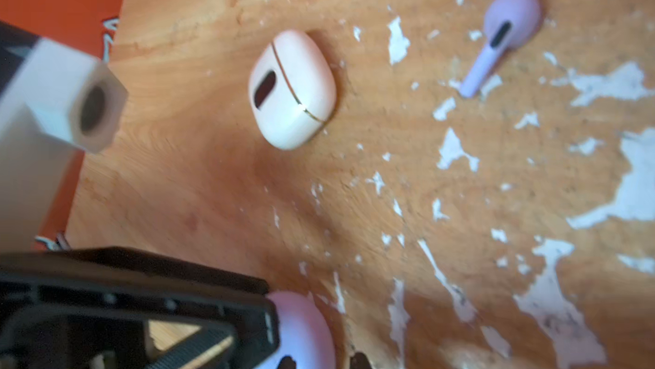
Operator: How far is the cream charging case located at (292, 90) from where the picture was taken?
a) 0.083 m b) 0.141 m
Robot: b
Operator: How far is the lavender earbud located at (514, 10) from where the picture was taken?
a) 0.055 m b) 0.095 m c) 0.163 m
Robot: b
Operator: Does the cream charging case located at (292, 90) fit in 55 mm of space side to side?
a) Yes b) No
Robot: a
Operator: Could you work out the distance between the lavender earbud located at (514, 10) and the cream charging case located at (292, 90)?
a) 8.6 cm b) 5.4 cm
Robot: a
